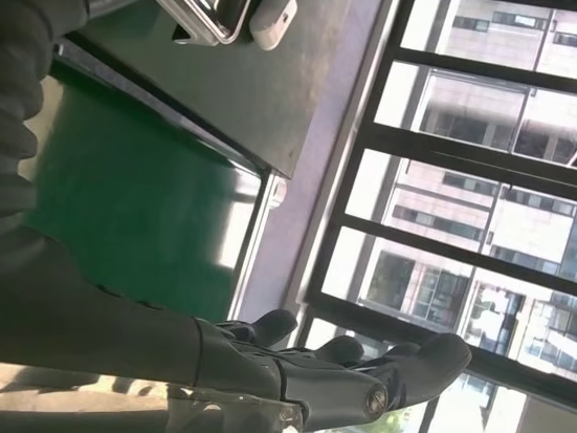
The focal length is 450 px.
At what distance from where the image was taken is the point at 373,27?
2.97 metres

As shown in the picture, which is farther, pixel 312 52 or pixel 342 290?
pixel 342 290

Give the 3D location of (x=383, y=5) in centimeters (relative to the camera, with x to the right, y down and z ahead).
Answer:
(64.5, -141.1, 300.5)

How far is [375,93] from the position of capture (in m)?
3.03

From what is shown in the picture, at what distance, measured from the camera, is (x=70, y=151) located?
495mm

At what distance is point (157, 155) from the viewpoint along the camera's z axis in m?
0.61

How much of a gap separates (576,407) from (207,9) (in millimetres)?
2819

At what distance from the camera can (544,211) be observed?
2.59 meters

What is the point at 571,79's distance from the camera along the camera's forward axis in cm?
267.4

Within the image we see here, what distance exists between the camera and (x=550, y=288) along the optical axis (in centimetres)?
248.1

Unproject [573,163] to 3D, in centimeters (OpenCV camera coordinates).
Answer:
(174.3, -33.1, 256.7)

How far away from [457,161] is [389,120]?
0.54 metres

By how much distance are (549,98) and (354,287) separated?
1741 mm

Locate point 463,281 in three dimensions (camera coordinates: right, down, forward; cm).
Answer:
(109.1, 40.5, 268.5)

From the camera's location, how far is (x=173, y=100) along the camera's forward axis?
19.94 inches

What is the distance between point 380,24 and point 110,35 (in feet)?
9.53

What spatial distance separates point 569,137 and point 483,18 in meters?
1.01

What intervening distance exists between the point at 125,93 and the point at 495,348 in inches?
103.32

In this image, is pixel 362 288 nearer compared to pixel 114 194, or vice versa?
pixel 114 194

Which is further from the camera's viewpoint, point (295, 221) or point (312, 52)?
point (295, 221)

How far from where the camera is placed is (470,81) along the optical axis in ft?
9.50
